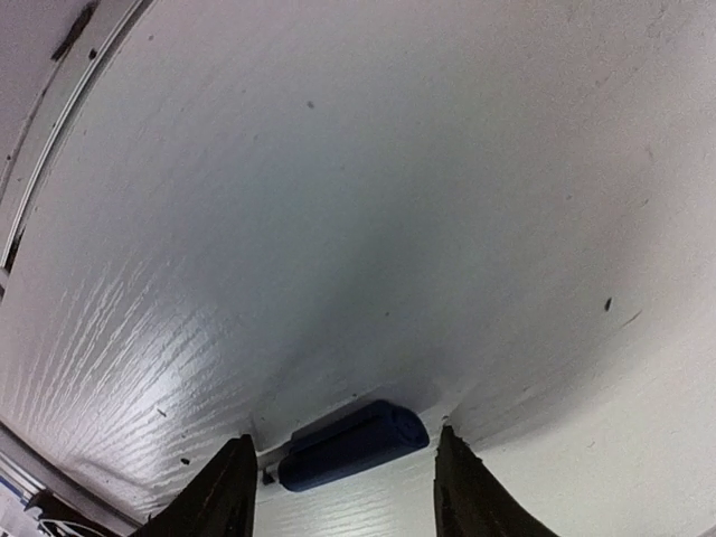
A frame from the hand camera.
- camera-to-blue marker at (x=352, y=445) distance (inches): 3.3
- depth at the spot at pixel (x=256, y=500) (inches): 4.7
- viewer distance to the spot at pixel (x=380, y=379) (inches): 3.3
